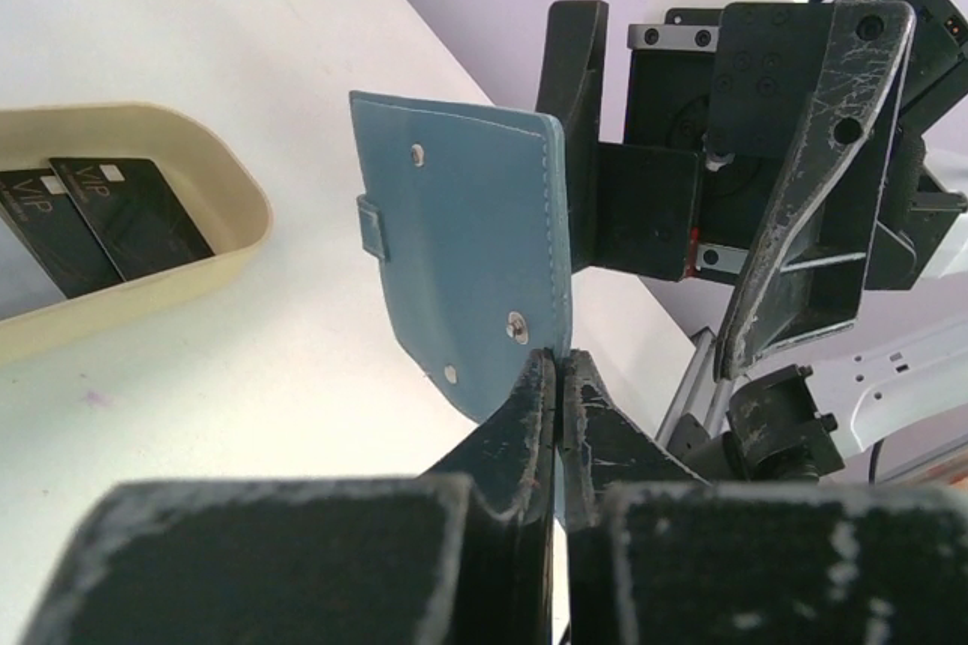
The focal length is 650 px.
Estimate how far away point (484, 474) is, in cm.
7.9
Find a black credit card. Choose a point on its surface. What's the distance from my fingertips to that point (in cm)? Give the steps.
Where the fingertips would meet: at (561, 363), depth ≈ 14.9 cm
Black credit card: at (27, 190), depth ≈ 30.7 cm
Ahead = object depth − fingertip depth = 30.7 − 14.9 = 15.8 cm
Right of the fingertips ≈ -25.8 cm
Down from the fingertips ≈ -6.4 cm
Distance = √(ahead² + right² + down²) = √(15.8² + (-25.8)² + (-6.4)²) = 30.9 cm
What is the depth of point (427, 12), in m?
0.831
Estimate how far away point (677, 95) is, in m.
0.244
